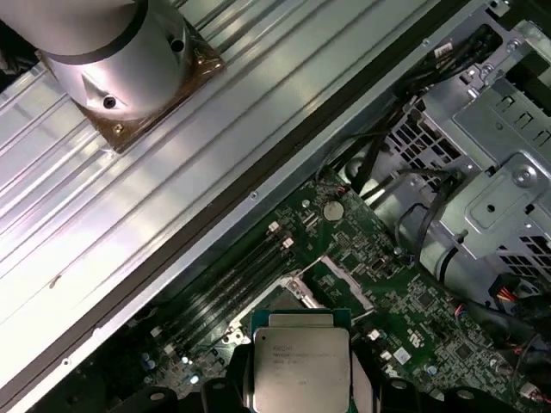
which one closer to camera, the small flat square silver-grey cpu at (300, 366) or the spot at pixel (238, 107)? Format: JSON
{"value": "small flat square silver-grey cpu at (300, 366)"}
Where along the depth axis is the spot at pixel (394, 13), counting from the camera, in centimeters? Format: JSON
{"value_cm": 39.1}
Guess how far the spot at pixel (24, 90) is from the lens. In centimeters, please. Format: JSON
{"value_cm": 39.8}
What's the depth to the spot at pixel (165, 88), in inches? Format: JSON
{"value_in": 14.2}
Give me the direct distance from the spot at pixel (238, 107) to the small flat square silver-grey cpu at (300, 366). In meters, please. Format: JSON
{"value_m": 0.308}
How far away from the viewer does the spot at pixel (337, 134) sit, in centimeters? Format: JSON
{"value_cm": 20.2}
